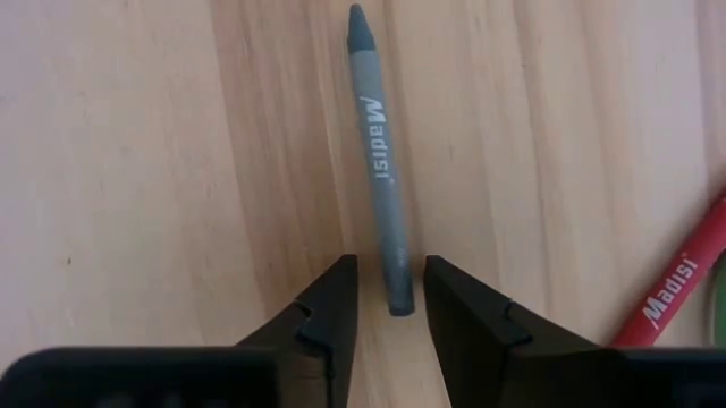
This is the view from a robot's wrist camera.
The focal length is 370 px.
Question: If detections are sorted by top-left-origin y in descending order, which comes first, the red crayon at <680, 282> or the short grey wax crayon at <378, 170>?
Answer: the red crayon

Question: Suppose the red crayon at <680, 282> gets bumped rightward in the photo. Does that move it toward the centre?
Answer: no

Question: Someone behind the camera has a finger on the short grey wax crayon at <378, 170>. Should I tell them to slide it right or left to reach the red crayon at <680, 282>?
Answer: right

